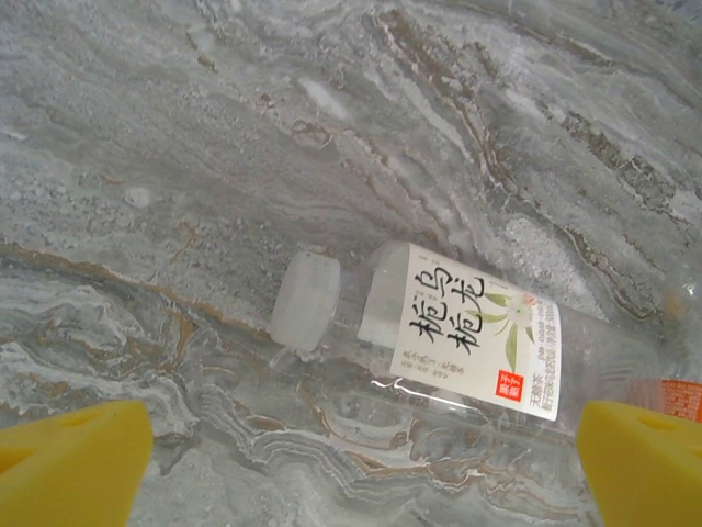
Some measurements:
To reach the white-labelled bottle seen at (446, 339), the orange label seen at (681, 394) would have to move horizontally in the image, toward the left.
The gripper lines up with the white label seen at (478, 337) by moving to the right.
